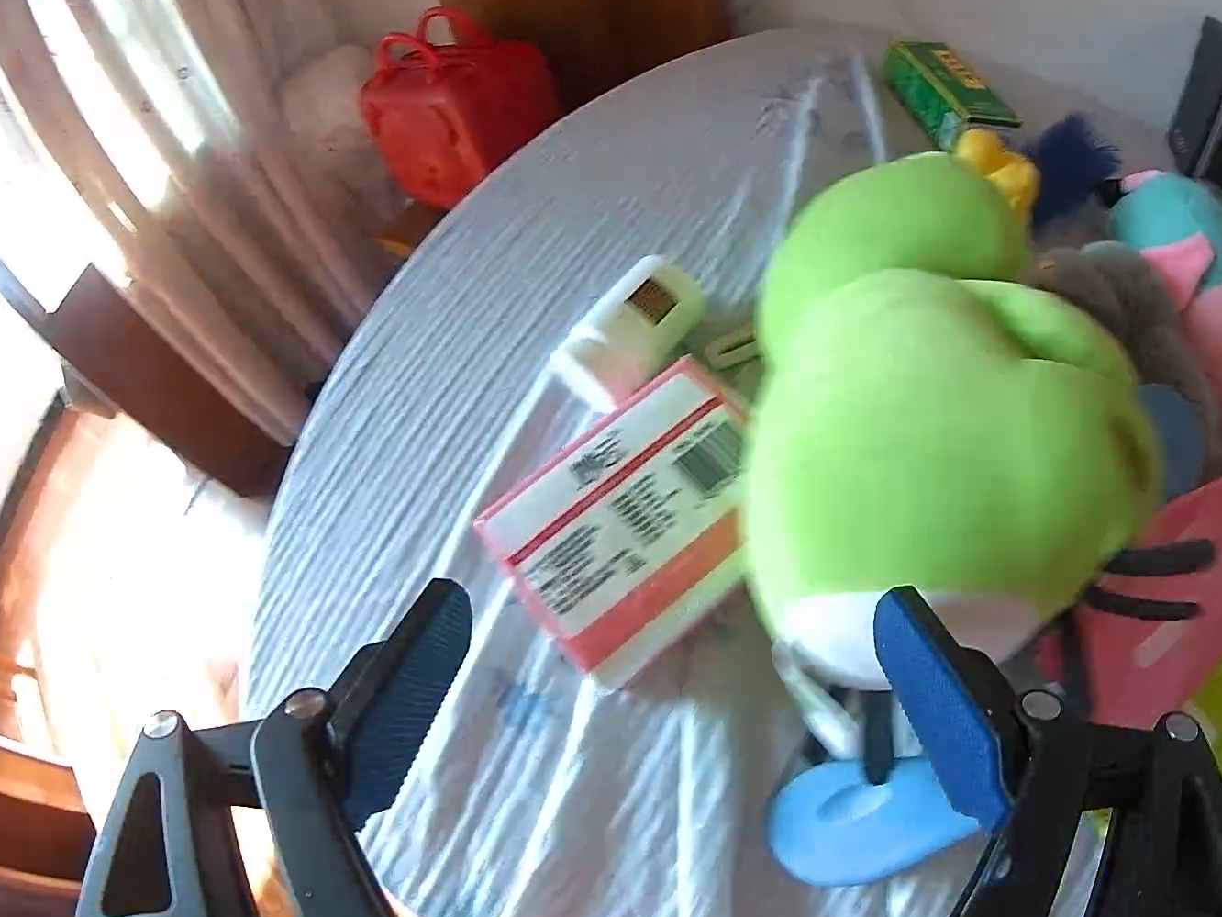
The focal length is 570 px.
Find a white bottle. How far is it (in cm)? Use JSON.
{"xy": [632, 329], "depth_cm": 26.3}
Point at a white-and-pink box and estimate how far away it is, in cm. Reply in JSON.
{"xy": [623, 521], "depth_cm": 19.3}
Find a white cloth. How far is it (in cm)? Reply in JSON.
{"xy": [504, 778], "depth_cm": 18.8}
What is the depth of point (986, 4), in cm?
38.4
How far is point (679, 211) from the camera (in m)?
0.343
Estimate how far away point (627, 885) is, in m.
0.161
